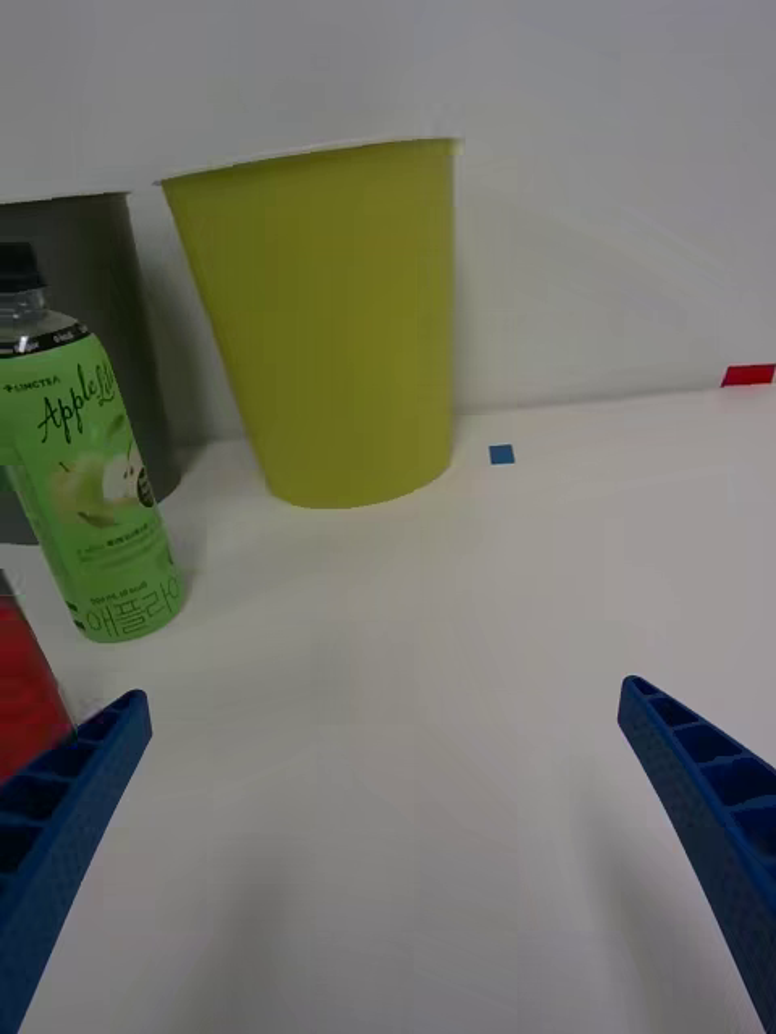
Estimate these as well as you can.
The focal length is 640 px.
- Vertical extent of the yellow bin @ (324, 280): 222 mm
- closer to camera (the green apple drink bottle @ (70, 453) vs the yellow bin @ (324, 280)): the green apple drink bottle
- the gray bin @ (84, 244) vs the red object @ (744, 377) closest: the gray bin
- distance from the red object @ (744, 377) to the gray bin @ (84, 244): 562 mm
